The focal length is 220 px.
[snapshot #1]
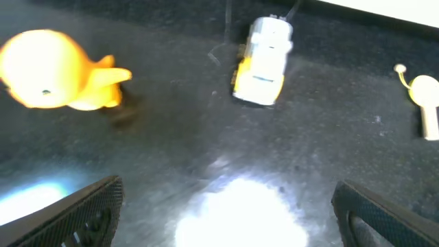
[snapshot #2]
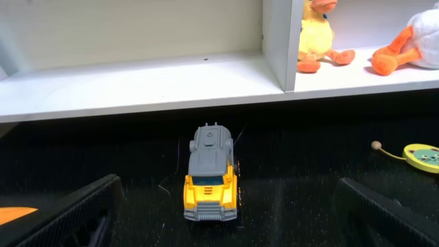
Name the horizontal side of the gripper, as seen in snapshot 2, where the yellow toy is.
Right
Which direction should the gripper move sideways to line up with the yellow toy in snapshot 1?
Left
